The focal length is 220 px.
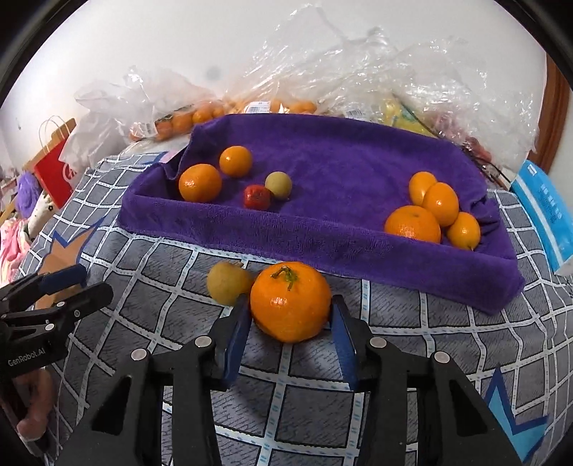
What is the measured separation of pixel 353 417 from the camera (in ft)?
0.281

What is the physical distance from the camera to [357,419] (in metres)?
0.084

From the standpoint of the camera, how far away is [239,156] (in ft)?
0.662

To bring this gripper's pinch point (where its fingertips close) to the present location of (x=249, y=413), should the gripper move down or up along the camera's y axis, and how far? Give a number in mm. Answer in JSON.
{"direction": "down", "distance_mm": 52}

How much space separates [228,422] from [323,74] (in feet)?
1.400

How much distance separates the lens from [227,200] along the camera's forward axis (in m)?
0.195

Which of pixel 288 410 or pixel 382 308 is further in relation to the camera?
pixel 382 308

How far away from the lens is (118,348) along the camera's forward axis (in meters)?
0.104

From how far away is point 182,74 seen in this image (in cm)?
34.8

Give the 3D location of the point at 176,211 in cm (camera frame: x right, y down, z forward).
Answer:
(-8.5, -2.4, 14.7)

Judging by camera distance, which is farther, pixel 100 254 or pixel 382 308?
pixel 100 254

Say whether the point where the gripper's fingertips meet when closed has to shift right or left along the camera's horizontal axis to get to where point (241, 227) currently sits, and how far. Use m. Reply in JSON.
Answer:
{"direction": "left", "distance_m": 0.033}

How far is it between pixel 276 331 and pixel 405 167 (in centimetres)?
23.3

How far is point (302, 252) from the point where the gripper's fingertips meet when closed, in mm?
34

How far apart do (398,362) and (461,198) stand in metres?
0.191

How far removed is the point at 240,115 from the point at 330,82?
157mm

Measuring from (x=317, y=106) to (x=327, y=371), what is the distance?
35.3cm

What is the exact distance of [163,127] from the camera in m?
0.316

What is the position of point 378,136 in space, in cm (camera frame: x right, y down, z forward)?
(11.3, -13.9, 24.4)

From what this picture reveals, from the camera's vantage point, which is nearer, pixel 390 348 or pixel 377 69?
pixel 390 348

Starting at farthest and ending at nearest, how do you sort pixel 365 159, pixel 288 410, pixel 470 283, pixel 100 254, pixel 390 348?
pixel 365 159, pixel 100 254, pixel 470 283, pixel 288 410, pixel 390 348

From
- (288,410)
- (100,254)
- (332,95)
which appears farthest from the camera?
(332,95)

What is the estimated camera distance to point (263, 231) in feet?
0.452

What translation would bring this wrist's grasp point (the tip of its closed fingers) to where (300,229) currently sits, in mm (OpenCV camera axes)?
(5, -45, 0)

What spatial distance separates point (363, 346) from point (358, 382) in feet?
0.052

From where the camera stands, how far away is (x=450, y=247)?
0.111 metres

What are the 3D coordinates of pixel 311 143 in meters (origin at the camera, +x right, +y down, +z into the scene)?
(0.027, -0.130, 0.264)
